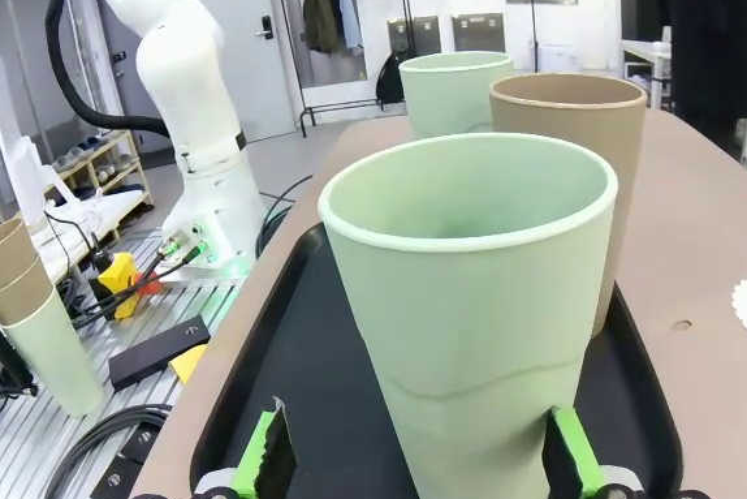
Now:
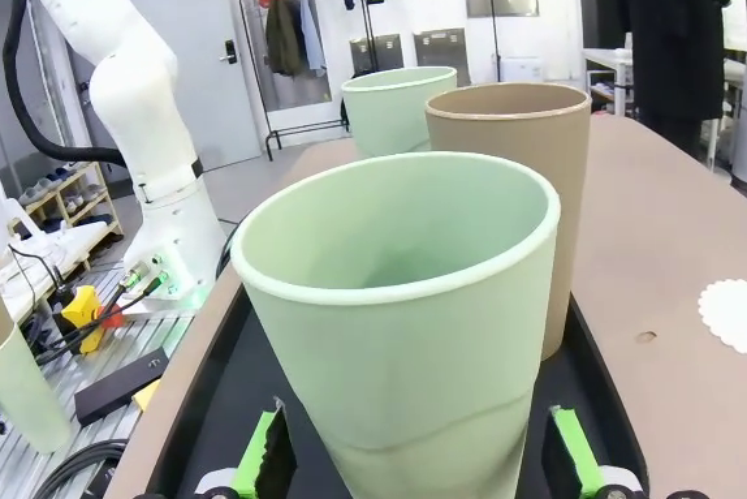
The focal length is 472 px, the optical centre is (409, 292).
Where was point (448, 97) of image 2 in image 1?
[510, 82]
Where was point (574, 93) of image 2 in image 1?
[630, 87]
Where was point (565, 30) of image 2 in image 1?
[603, 20]
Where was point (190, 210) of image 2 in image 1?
[232, 181]
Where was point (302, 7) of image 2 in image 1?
out of view
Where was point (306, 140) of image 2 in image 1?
[340, 117]
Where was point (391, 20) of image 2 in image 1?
[429, 1]
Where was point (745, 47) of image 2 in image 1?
out of view
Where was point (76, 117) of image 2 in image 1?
[109, 88]
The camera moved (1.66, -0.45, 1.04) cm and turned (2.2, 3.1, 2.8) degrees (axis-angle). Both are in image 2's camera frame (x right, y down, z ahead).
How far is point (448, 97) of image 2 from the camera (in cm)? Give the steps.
In image 1: (510, 82)
Lens distortion: too large to triangulate
Depth ≈ 24.8 cm
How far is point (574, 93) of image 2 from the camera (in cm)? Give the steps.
In image 1: (630, 87)
Lens distortion: too large to triangulate
Depth ≈ 22.9 cm
